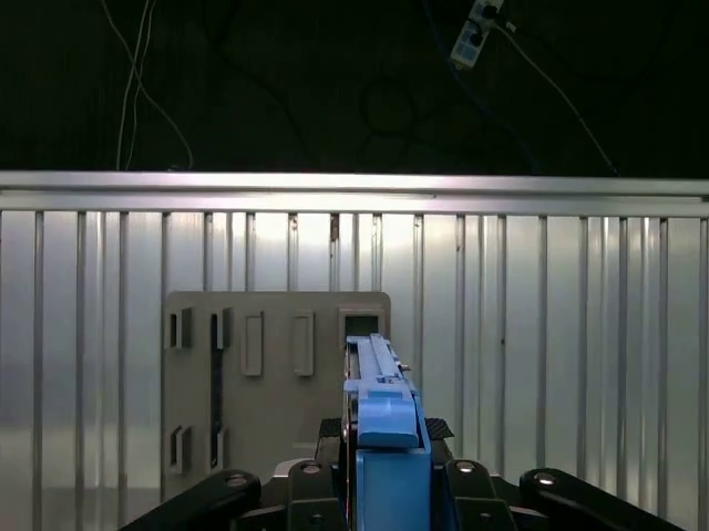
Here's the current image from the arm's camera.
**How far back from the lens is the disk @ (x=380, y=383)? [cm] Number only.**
15

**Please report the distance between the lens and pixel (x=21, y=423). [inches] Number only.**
16

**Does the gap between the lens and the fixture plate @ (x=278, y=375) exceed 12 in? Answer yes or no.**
Yes.

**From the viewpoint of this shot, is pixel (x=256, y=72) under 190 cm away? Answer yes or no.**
Yes.

